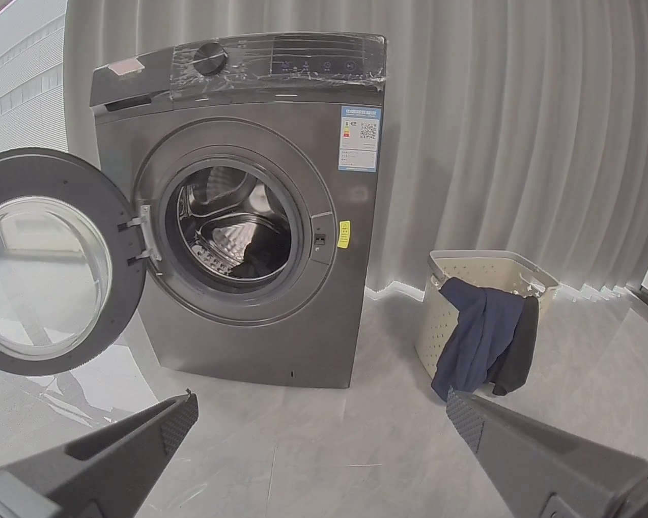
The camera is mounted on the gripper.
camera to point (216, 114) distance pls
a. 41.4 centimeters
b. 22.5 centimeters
a. 41.4 centimeters
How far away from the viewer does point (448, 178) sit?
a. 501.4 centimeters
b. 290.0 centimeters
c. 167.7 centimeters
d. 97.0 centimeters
d. 97.0 centimeters
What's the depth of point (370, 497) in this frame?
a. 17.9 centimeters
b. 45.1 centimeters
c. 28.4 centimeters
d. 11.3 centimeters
b. 45.1 centimeters
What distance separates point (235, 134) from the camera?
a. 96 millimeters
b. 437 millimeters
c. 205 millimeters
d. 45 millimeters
b. 437 millimeters
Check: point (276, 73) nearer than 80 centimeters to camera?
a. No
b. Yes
b. Yes
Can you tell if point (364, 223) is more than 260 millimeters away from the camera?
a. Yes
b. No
a. Yes
